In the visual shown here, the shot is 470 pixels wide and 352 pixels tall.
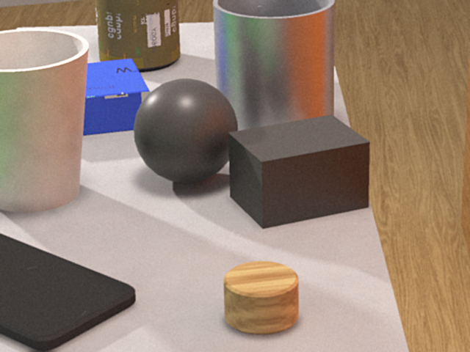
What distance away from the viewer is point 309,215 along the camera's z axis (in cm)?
80.2

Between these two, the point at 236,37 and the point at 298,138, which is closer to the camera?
the point at 298,138

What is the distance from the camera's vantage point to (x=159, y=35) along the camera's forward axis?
105.1cm

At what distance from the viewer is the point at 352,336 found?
676 millimetres

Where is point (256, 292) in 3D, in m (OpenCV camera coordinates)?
(0.011, 0.059, 0.671)

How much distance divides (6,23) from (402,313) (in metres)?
2.123

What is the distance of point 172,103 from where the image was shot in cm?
82.3

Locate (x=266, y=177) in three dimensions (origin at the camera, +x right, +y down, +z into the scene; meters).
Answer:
(0.018, 0.001, 0.781)

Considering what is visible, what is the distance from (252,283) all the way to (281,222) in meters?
0.121

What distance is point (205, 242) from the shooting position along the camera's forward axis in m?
0.779

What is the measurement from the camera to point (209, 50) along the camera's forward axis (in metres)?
1.110

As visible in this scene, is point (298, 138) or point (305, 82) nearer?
point (298, 138)

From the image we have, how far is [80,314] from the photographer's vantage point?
2.251ft

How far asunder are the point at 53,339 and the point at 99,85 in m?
0.317

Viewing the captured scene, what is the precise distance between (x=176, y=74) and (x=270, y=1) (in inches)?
5.60

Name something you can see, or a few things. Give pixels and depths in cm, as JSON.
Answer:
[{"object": "mug", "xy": [275, 59], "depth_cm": 87.4}, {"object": "cylinder", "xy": [261, 298], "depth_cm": 66.9}]

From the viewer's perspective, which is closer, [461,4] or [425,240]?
[425,240]

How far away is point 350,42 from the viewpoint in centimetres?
385.8
